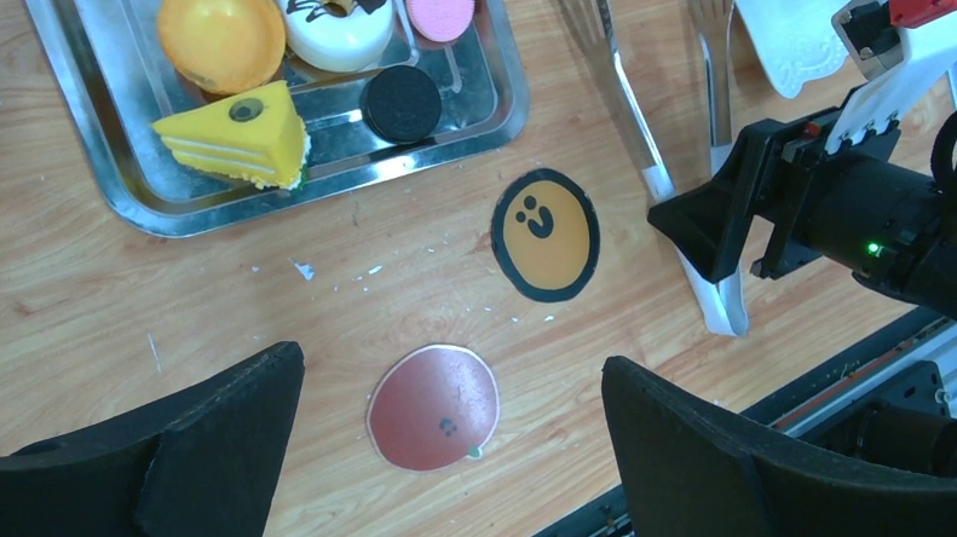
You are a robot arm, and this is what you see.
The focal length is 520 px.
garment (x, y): garment not found
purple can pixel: purple can not found
gripper advance to level with the tray at (414, 150): 198 millimeters
